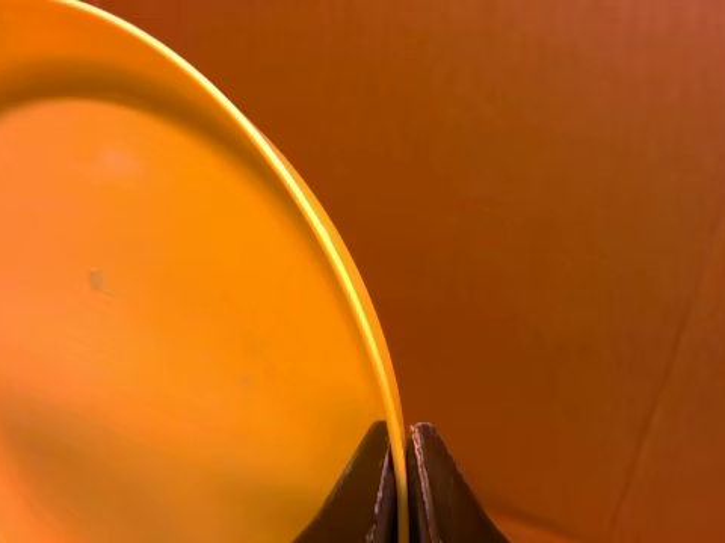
Query: Which lies at the greater depth: pixel 263,418 or pixel 617,154?
Result: pixel 617,154
Query: Is the gap between the camera and pixel 420,448 smaller than 3.4 cm? Write 1 for yes and 0 for no.
Result: 0
Query: How much farther off is pixel 401,332 than pixel 269,284 (centimetres)? Digits only.
Result: 36.7
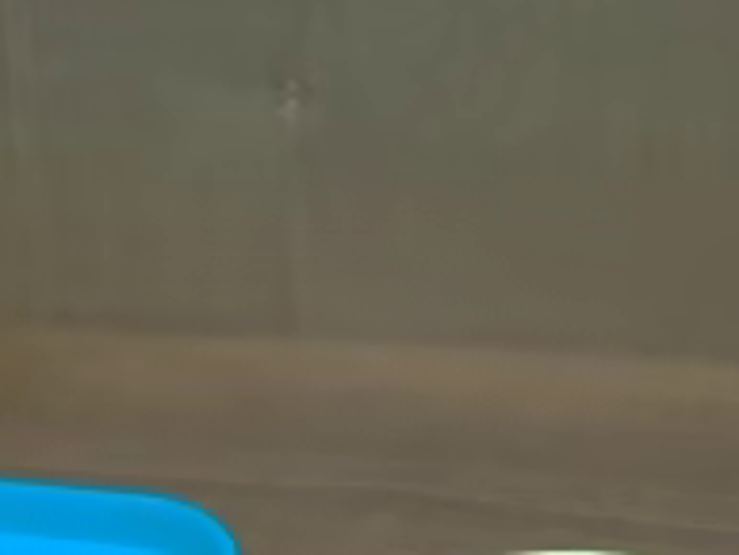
Query: Is the gap between the camera and pixel 430,254 smaller than 30 cm? Write 1 for yes and 0 for no.
Result: 0
Query: How much farther off is pixel 434,28 than pixel 162,537 (centimetres)? Digits only.
Result: 14.2
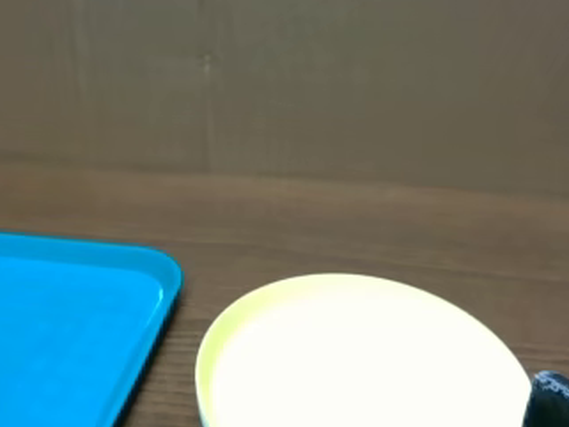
Query: Is the gap between the camera and pixel 59,153 smaller than 140 cm? Write 1 for yes and 0 for no.
Result: 1
Query: How much farther off is pixel 103,128 than pixel 291,323 (centimetres)? Digits only.
Result: 26.9
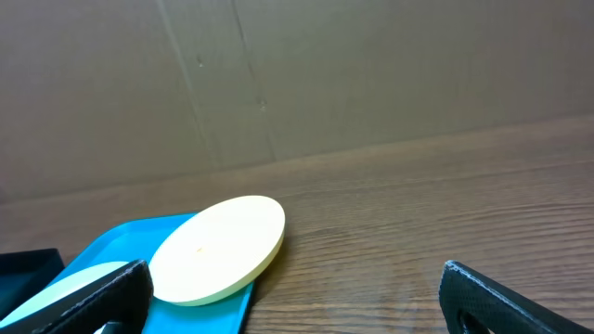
Query: Is the gap between the camera and pixel 35,110 smaller than 34 cm? Write 1 for yes and 0 for no.
Result: 0
Query: How much farther off is pixel 372,195 than pixel 129,307 (centimetres)? Digits only.
Result: 37.6
